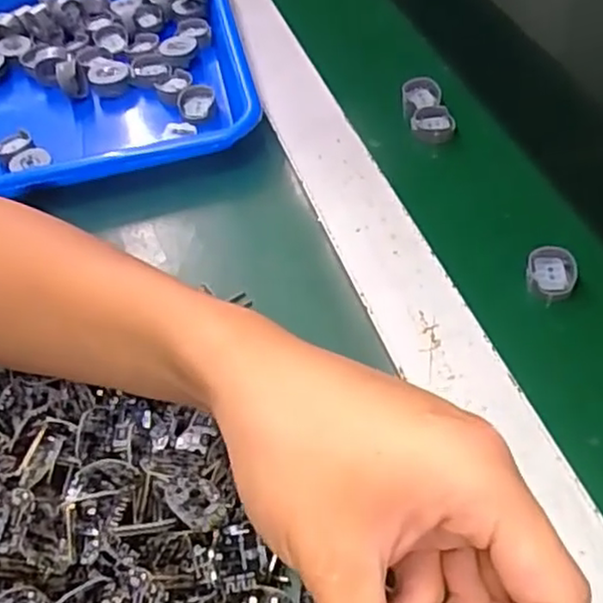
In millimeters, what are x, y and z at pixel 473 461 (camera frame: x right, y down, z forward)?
(48, 43, 192)

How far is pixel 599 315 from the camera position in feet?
1.203

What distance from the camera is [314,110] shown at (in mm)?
468

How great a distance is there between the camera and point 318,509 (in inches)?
7.90

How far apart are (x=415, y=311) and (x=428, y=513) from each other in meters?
0.179

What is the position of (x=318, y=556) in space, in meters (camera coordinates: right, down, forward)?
(0.005, 0.070, 0.201)

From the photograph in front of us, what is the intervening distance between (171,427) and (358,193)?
186 millimetres

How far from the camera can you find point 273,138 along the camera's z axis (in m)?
0.459

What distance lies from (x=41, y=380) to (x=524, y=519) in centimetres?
22.9

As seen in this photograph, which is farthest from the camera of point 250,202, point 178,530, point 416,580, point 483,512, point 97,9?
point 97,9

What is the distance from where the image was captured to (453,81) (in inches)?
19.07

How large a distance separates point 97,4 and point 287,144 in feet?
0.732

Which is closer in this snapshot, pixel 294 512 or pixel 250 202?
pixel 294 512

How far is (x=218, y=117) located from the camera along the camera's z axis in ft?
1.527

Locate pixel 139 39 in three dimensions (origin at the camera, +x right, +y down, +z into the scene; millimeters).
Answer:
(-124, -202, 518)

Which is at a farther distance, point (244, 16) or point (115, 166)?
point (244, 16)

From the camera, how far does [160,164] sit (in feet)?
1.470

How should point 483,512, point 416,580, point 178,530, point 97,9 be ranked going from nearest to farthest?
1. point 483,512
2. point 416,580
3. point 178,530
4. point 97,9

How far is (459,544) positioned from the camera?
0.225 m

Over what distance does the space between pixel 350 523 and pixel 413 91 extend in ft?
1.162

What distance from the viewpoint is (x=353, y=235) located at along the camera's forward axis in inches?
15.69

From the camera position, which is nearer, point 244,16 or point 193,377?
point 193,377
